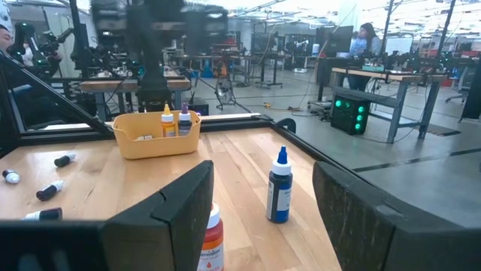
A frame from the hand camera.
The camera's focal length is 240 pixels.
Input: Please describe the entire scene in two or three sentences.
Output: In the foreground, dark gripper fingers extend over a wooden surface on which a blue bottle and a red-orange bottle stand, while several small dark and white items lie on the left. A yellowish-orange bin holding more bottles sits towards the back of the surface. Beyond it is a spacious workshop with workbenches, equipment and a person near a bench on the right.
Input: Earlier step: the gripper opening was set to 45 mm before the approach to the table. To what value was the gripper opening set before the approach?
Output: The gripper opening was set to 45 mm.
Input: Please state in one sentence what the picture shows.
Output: The picture shows a wooden work surface with several small bottles and a bin on it, seen past dark gripper fingers in a large indoor workspace.
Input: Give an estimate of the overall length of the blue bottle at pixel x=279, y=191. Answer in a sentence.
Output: The longest side of the blue bottle at pixel x=279, y=191 is approximately 4.7 inches.
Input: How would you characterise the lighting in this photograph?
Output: The scene is brightly lit, with rows of lights visible along the ceiling.
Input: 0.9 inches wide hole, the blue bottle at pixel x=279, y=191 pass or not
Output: no
